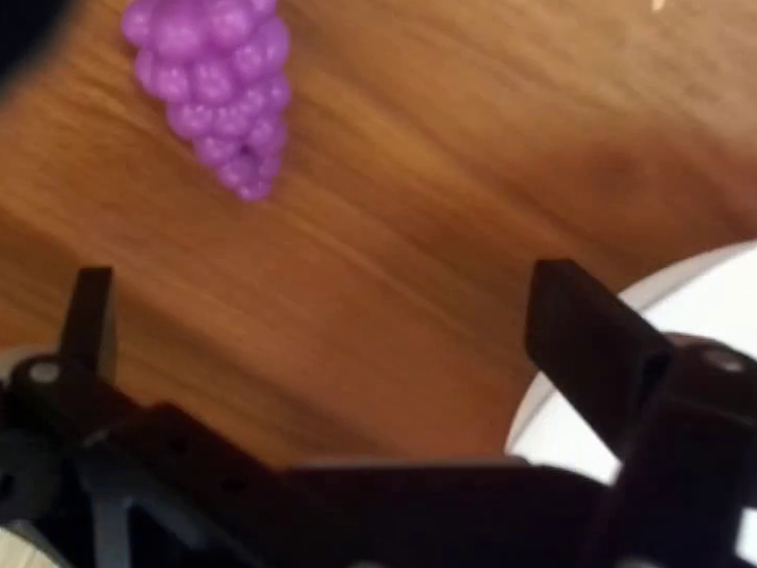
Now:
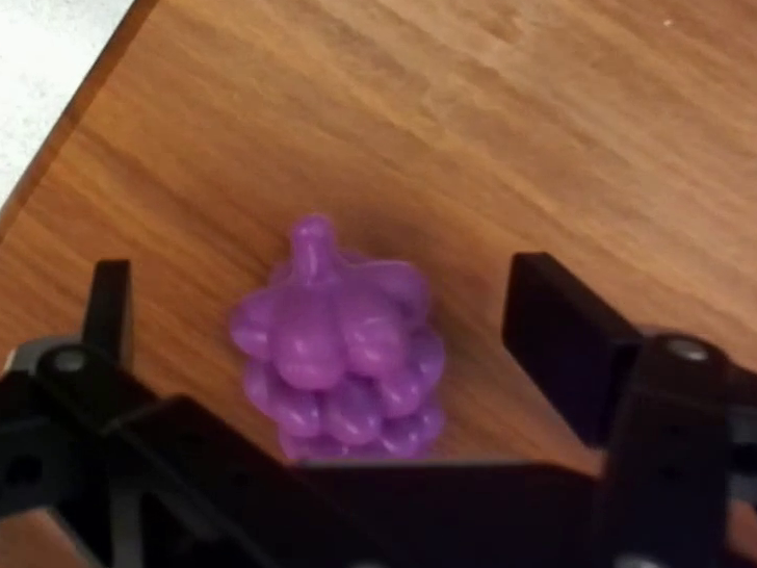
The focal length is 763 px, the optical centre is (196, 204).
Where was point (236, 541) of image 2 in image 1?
on the gripper
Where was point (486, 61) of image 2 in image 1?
out of view
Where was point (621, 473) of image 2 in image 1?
on the gripper
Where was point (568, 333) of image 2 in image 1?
on the gripper
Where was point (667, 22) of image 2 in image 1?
out of view
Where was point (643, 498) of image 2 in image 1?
on the gripper
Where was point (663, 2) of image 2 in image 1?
out of view
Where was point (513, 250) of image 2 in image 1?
out of view
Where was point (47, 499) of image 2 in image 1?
on the gripper
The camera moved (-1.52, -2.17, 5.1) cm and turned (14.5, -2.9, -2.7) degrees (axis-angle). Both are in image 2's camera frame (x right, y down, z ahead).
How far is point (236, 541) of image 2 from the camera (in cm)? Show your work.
Match in image 1: it moves with the camera, so can't triangulate
Estimated depth ~ 8.1 cm
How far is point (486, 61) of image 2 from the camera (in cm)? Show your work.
Match in image 1: out of view, so can't triangulate
Estimated depth ~ 18.0 cm
